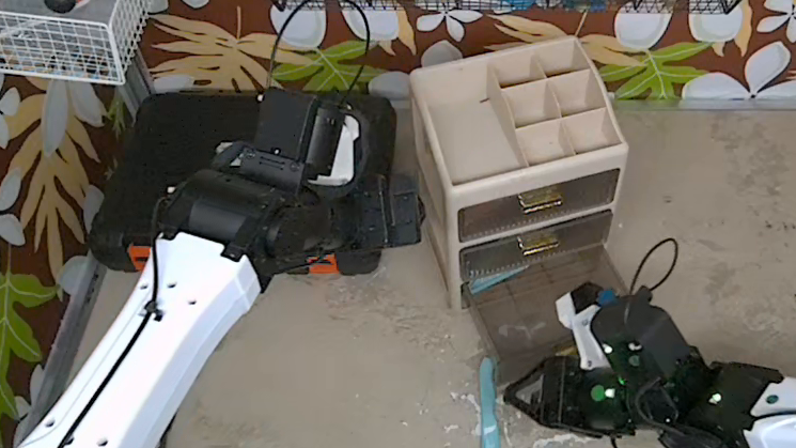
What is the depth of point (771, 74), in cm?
123.7
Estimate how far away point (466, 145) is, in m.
0.868
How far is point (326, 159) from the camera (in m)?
0.614
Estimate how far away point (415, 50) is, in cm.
119.4
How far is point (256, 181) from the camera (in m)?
0.585
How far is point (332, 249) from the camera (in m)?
0.674
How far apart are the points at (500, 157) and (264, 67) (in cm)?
52.1
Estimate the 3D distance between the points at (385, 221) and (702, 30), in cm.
68.7
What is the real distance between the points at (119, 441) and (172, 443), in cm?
52.2
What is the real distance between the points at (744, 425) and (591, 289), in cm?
23.6
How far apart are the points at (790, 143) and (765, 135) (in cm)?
4.3
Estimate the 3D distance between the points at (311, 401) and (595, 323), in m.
0.408
